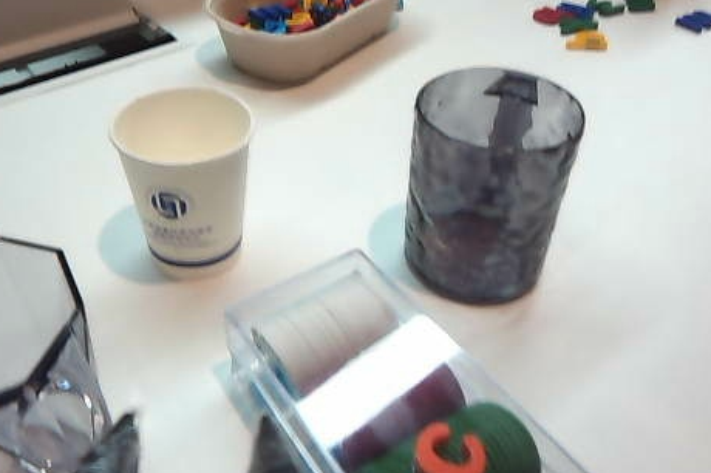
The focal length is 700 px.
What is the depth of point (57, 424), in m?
0.207
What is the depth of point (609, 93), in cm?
52.1
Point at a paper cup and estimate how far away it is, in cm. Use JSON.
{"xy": [181, 178], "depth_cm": 32.9}
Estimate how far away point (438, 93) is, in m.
0.359
